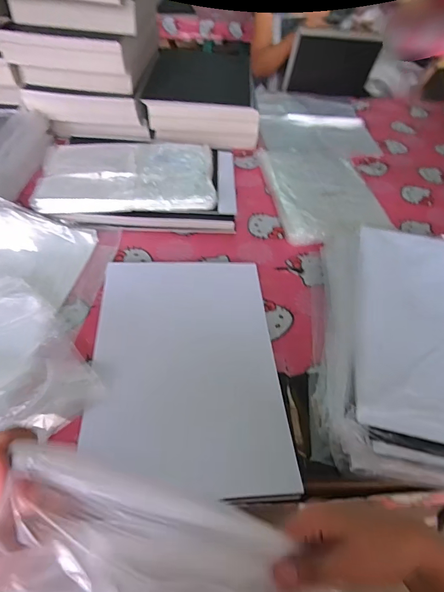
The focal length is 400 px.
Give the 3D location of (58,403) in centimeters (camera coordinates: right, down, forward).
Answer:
(-20.0, 13.2, 48.5)

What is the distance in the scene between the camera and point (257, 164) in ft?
3.18

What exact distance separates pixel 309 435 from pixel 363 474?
74mm

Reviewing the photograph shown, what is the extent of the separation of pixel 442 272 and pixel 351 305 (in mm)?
169

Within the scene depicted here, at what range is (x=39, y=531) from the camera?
0.652ft

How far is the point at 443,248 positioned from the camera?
661mm

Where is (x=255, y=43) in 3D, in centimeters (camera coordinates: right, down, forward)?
(12.7, -96.9, 152.0)

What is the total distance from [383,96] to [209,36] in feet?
3.83

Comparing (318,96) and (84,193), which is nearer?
(84,193)

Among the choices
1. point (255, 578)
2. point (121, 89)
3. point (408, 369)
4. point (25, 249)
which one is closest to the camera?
point (255, 578)

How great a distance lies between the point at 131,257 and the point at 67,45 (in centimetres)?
49.4

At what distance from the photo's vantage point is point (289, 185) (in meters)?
0.86

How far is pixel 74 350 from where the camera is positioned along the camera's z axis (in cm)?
55.3

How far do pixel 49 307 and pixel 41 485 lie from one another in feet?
1.41

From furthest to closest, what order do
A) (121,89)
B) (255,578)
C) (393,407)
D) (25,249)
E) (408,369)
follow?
1. (121,89)
2. (25,249)
3. (408,369)
4. (393,407)
5. (255,578)

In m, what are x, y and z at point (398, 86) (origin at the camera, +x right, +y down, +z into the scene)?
(0.589, -0.699, 1.320)

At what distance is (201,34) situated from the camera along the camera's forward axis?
2.08 m

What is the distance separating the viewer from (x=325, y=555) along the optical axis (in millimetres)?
300

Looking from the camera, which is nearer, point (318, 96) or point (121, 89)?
point (121, 89)

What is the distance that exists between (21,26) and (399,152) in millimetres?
972

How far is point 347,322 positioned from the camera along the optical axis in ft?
1.83

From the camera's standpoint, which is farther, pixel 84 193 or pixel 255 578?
pixel 84 193

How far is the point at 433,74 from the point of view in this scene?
2344 millimetres
